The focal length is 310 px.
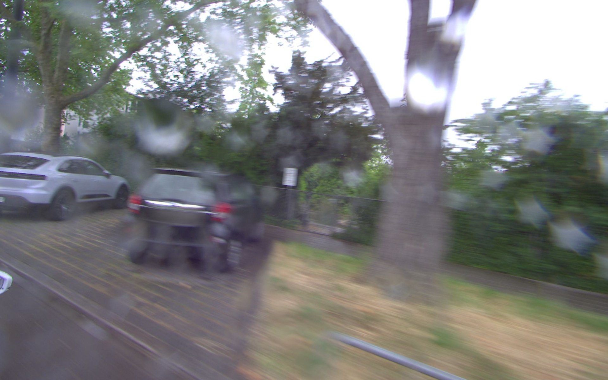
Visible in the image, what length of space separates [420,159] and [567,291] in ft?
15.8

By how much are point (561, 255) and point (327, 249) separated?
16.3 feet

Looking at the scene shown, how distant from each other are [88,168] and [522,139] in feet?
37.4

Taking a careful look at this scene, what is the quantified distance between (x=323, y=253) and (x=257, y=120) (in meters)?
7.29

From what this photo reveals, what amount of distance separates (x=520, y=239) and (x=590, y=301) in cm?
177

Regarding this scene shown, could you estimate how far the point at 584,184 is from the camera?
652 cm

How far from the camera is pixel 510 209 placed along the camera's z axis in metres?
7.10

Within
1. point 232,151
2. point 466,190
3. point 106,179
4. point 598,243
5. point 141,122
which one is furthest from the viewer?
point 141,122

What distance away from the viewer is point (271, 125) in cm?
1177

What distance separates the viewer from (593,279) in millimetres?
6324

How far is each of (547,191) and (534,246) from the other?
1286mm

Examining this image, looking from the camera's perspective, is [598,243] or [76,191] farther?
[76,191]

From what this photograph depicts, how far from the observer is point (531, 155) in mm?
7237

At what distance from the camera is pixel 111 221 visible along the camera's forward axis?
856 centimetres

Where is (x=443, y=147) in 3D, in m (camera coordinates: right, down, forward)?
(1.76, -0.63, 4.00)

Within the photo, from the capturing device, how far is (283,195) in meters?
11.4

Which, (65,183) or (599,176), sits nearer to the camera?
(599,176)

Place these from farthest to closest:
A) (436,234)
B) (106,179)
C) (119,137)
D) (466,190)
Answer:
(119,137)
(106,179)
(466,190)
(436,234)

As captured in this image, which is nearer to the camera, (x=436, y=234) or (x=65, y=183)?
(x=436, y=234)

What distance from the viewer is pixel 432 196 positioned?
4.01 meters

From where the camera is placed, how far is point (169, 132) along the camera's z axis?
1330cm

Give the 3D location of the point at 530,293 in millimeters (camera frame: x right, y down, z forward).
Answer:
(4022, 1636, 5592)

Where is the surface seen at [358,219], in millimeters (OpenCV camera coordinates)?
(1561, 612, 9224)
